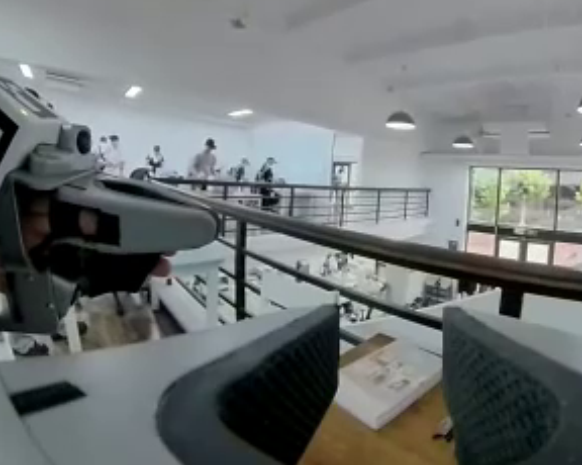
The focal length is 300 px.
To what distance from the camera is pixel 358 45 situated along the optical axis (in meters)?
4.998

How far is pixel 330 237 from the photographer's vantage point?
120.7 cm

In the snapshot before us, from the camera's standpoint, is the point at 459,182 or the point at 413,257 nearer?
the point at 413,257

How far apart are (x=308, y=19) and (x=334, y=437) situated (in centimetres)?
523.0

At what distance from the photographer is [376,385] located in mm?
664

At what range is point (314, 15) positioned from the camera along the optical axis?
13.346ft

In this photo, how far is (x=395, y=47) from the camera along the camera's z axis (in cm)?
457.1

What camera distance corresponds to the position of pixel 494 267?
28.19 inches

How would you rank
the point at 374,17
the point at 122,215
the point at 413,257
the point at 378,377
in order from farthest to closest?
1. the point at 374,17
2. the point at 413,257
3. the point at 378,377
4. the point at 122,215

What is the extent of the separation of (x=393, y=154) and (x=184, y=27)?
475.0 cm

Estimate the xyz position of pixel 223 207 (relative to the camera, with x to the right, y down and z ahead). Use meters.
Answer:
(-0.401, -0.142, 1.873)

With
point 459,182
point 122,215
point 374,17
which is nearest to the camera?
point 122,215

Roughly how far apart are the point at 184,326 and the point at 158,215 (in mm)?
2384

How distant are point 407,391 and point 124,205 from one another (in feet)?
2.155

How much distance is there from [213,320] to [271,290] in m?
0.750

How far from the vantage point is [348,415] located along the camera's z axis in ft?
2.122

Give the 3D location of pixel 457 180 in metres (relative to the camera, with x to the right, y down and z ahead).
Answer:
(3.648, -1.049, 6.001)

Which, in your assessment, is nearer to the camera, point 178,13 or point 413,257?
point 413,257

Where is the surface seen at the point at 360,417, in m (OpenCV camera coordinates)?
(0.126, 0.401, 0.626)

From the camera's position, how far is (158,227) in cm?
21.5

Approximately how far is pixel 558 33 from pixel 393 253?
487.6 cm

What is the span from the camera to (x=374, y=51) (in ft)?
16.060
